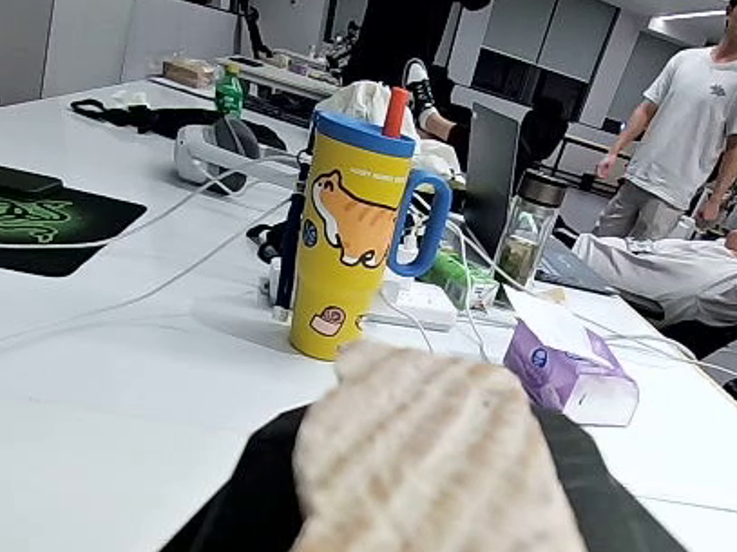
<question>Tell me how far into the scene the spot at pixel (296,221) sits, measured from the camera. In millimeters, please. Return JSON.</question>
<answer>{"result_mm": 535}</answer>
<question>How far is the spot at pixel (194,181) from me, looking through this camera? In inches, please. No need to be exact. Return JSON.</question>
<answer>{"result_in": 38}</answer>
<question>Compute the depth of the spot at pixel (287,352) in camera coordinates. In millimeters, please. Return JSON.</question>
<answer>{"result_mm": 526}</answer>
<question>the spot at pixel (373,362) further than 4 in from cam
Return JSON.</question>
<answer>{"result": false}</answer>
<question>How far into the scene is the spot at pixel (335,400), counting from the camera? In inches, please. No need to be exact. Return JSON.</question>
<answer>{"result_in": 3}</answer>
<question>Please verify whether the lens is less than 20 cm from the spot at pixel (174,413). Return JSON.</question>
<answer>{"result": false}</answer>
